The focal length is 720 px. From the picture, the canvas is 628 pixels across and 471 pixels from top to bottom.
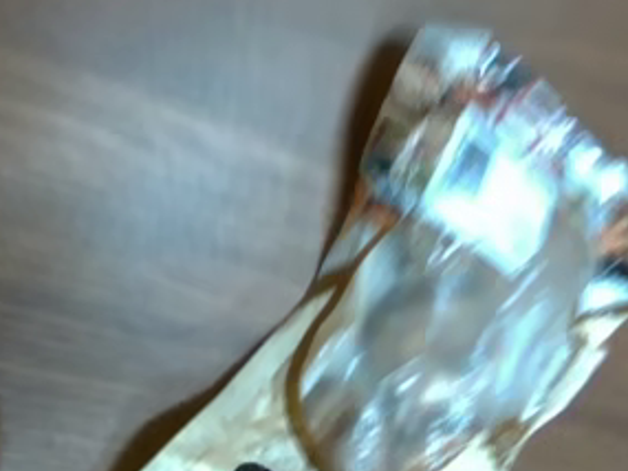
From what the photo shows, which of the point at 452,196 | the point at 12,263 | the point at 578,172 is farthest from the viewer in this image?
the point at 578,172

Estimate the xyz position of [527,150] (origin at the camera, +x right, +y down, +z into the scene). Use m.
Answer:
(0.078, -0.031, 0.265)

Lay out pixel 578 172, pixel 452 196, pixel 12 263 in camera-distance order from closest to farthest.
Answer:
1. pixel 12 263
2. pixel 452 196
3. pixel 578 172

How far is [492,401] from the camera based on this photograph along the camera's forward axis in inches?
10.63

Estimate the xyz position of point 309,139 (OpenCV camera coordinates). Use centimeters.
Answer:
(-0.2, -3.5, 26.1)

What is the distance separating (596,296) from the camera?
0.30m

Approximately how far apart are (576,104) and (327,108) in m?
0.11

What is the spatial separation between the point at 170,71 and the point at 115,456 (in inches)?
5.34

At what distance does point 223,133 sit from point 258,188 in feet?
0.08

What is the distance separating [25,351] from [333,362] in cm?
10.5

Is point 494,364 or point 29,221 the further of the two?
point 494,364

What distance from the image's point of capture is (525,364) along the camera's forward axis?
280 mm

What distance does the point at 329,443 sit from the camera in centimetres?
24.7

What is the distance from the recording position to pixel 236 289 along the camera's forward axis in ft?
0.85

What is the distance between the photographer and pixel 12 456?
0.775ft

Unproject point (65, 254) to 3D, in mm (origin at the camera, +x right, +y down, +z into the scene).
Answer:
(-83, 6, 235)

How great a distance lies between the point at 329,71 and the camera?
26.1 centimetres

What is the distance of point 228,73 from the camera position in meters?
0.25

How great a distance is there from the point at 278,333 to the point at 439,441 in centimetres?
6.9

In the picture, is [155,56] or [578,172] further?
[578,172]

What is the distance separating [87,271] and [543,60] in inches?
7.72

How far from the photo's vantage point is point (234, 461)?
243mm

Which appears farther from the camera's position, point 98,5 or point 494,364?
point 494,364
